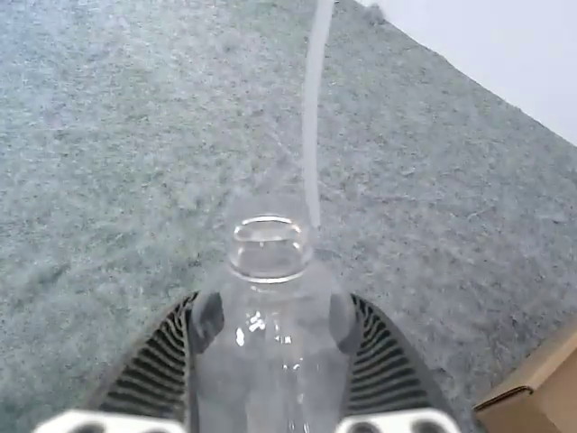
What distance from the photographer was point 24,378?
0.638 feet

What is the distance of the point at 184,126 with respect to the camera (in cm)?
30.6

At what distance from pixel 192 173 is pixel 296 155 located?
7.6 centimetres

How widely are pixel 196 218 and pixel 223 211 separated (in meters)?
0.02

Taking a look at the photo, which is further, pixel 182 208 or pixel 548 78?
pixel 548 78

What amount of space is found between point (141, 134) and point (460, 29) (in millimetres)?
320

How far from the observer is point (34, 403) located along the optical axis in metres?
0.19

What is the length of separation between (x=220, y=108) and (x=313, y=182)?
101mm

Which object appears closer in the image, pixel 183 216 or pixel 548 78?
pixel 183 216

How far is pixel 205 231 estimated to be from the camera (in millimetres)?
259

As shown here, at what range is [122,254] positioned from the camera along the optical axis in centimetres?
24.0

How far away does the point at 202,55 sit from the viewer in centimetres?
35.1

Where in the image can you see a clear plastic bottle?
[268,362]

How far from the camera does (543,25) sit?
353 mm

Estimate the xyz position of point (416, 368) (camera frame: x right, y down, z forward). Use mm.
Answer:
(26, 33, 89)

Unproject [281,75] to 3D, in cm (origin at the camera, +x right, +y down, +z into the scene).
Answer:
(-1.3, -12.3, 35.5)

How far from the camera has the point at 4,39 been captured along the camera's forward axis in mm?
329
